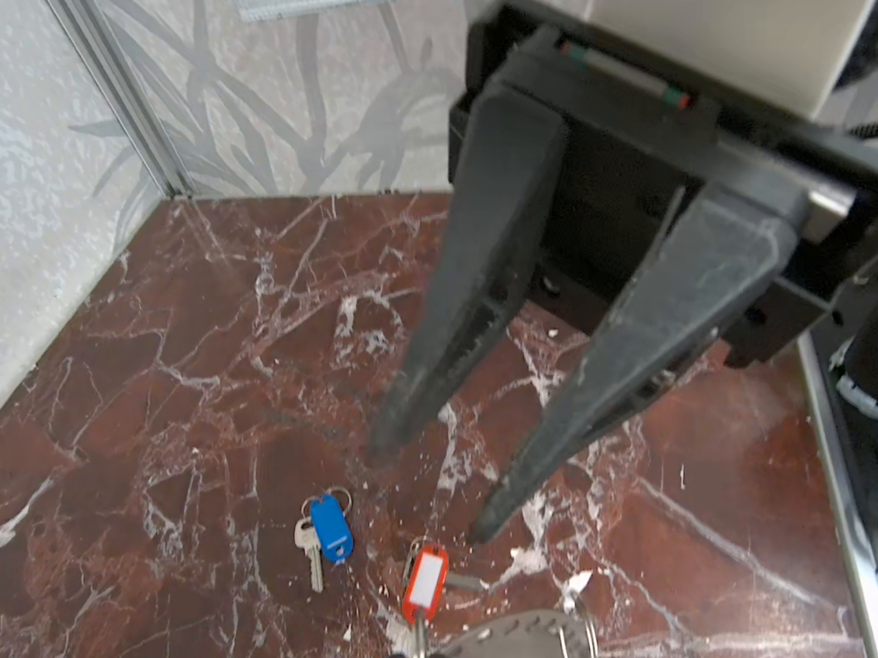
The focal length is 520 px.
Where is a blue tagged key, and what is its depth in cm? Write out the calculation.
Pixel: (337, 541)
Opposite edges: (325, 494), (337, 562)
Size in the image = √((337 - 325)² + (562 - 494)²) = 69 px
Physical size ≈ 4.7 cm
Depth = focal length × physical size / size in the image = 520 × 4.7 / 69 = 35.4 cm
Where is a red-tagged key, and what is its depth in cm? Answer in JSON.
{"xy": [430, 568], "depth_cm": 34.4}
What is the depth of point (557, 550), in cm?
34.1
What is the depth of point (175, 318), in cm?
55.1
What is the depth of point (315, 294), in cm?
53.2
